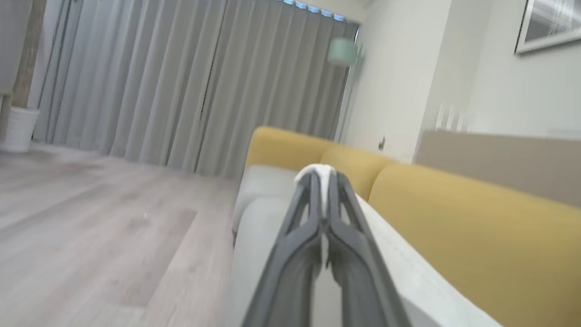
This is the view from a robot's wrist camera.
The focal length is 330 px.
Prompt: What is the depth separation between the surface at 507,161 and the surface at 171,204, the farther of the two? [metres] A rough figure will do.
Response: 1.2 m

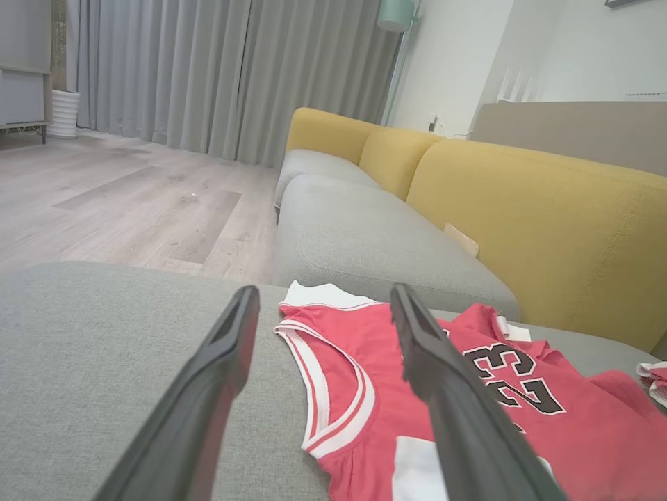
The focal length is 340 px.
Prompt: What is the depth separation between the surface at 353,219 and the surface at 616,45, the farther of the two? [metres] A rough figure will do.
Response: 0.4 m

